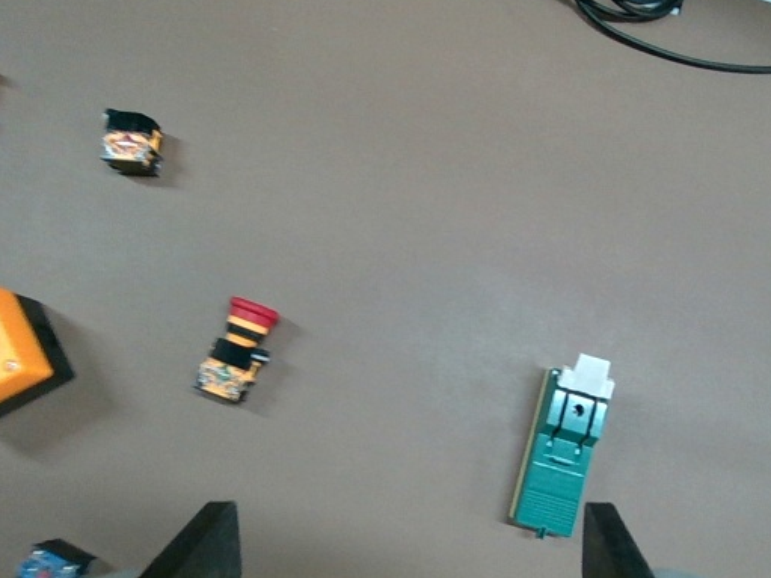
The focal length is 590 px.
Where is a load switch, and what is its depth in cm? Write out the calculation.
Pixel: (565, 451)
Opposite edges: (539, 536), (586, 354)
Size in pixels = sqrt((586 - 539)**2 + (536 - 354)**2) = 188 px
Physical size ~ 13.8 cm
Depth = focal length * physical size / size in pixels = 590 * 13.8 / 188 = 43.3 cm
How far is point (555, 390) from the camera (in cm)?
42.7
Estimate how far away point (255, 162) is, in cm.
48.8
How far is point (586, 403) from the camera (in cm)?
42.5
